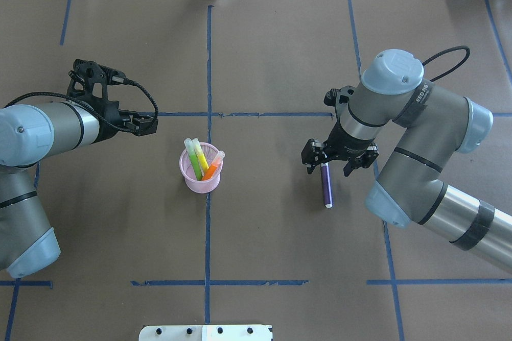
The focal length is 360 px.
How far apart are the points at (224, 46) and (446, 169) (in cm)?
63.5
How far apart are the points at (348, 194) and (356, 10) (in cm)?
54.7
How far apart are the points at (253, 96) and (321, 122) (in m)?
0.183
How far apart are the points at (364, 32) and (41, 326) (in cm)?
106.0
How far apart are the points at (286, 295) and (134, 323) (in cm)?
32.0
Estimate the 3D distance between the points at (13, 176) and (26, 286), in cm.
35.5
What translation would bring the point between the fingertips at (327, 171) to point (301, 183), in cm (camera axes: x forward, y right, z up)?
2.3, -5.4, -2.8
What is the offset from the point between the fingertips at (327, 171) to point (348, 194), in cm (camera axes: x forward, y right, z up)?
1.5, 5.3, -5.3
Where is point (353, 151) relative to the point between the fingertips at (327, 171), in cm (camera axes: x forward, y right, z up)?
-13.5, 0.8, 4.4
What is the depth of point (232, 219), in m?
0.802
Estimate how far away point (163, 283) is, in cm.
75.7
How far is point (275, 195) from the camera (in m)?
0.824
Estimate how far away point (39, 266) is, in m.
0.517
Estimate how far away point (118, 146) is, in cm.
86.5
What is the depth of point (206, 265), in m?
0.769
